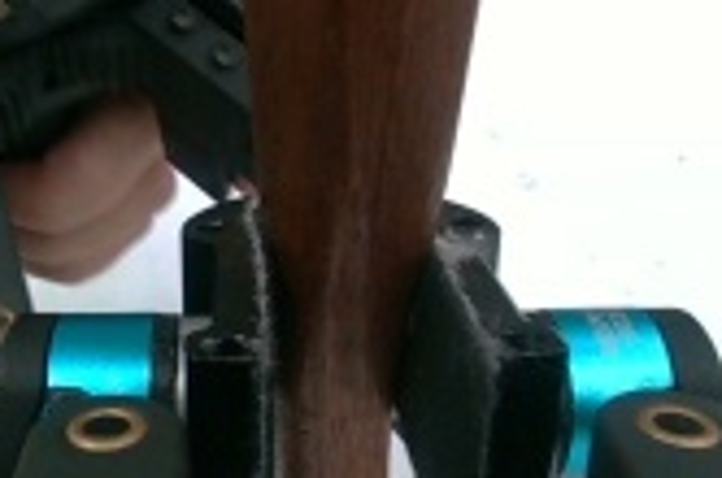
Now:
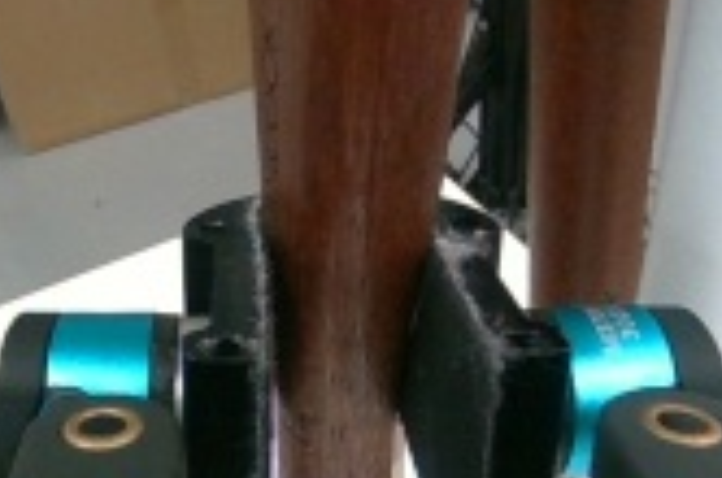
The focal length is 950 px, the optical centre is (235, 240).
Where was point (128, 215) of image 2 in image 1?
hidden
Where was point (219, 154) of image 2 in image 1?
hidden
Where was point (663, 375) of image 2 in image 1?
on the gripper
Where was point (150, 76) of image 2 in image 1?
out of view
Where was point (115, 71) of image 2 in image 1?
out of view
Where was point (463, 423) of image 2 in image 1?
on the gripper
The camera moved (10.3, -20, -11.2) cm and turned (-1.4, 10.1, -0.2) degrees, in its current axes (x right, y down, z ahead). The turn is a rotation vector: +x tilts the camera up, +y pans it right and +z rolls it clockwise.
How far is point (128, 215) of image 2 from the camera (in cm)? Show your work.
Same point in image 1: hidden, so can't triangulate
Estimated depth ≈ 179.0 cm
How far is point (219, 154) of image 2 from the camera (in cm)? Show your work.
Same point in image 1: hidden, so can't triangulate
Estimated depth ≈ 190.8 cm
